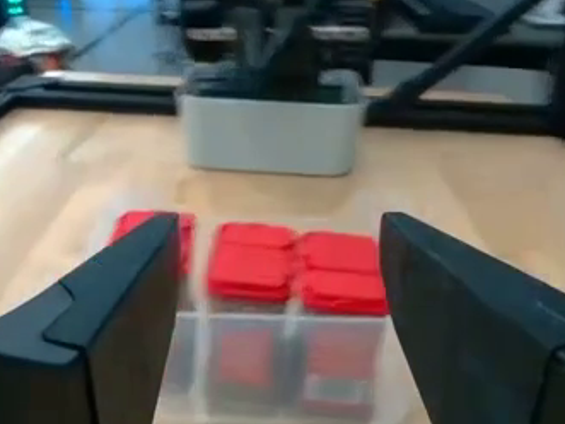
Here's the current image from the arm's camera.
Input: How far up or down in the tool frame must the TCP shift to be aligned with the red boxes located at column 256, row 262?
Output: down: 10.3 cm
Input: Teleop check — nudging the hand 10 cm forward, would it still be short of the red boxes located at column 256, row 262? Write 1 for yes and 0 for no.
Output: 1
